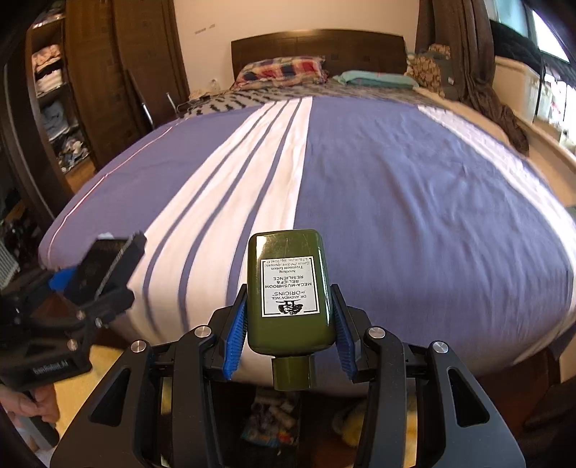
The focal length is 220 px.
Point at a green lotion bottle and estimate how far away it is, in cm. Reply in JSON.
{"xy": [291, 324], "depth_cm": 9.4}
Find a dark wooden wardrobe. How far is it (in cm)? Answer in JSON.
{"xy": [117, 112], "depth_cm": 103.0}
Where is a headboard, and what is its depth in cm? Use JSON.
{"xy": [341, 54], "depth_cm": 129.3}
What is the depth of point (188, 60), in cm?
148.9
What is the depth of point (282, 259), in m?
0.112
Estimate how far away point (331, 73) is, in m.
1.412
